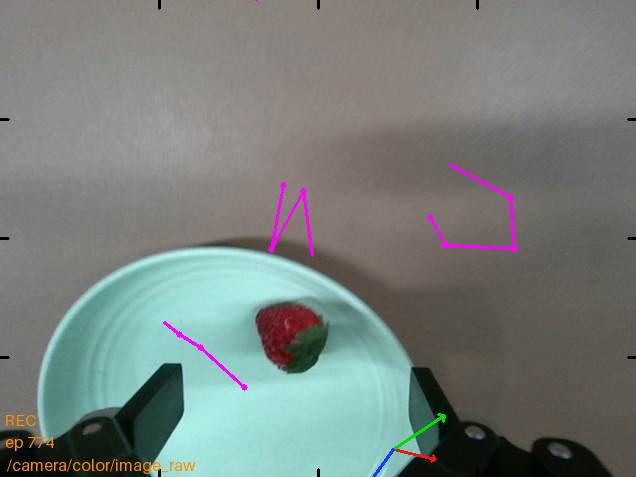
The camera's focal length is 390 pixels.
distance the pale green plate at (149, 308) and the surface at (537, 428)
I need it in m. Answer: about 0.223 m
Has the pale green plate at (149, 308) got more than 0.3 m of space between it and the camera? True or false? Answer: false
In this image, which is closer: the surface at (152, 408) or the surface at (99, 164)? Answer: the surface at (152, 408)
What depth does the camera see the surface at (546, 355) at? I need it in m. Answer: about 0.204 m
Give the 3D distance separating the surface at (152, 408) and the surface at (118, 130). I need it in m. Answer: about 0.133 m
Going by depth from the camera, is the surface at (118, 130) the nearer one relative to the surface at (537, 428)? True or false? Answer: true
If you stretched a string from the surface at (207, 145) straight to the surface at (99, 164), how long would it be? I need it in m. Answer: about 0.056 m
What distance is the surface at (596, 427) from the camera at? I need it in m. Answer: about 0.212 m
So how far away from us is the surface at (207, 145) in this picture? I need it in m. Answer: about 0.186 m
